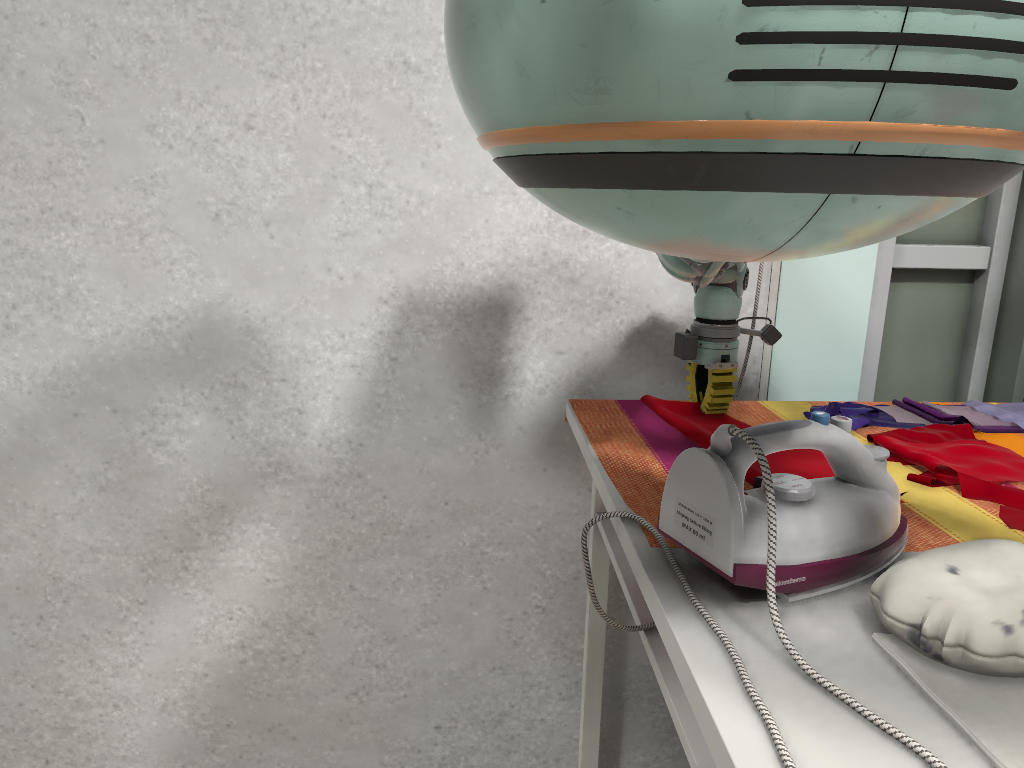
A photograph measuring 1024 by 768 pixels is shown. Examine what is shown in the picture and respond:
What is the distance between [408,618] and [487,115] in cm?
113.7

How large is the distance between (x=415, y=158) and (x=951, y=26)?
97.4cm

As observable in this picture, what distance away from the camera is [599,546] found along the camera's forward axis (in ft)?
3.93

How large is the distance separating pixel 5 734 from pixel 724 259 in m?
1.56

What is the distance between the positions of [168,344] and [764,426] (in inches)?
37.98

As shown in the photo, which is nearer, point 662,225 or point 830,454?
point 662,225

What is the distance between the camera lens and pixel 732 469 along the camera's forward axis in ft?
1.98

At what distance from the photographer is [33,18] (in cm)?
110.4

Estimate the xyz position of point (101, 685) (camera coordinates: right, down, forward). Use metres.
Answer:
(-0.727, 0.534, 1.367)

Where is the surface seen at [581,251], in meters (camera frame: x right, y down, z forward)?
(0.110, -0.211, 1.226)

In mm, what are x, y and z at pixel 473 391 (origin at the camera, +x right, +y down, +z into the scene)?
(-64, 12, 1273)

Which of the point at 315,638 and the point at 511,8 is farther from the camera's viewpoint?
the point at 315,638

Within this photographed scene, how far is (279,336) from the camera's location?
1.23 m

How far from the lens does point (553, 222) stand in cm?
121.3

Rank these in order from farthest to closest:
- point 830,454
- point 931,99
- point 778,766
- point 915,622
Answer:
point 830,454
point 915,622
point 778,766
point 931,99

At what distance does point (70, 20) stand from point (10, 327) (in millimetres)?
470

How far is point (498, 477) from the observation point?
1.31 meters

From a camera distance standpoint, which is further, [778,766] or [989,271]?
[989,271]

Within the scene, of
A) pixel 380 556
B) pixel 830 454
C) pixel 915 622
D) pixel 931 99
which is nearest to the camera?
pixel 931 99

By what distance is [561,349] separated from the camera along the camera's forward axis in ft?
4.14

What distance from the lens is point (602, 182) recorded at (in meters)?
0.36

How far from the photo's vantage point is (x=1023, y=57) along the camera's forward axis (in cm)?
29.4

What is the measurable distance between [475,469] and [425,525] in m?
0.13
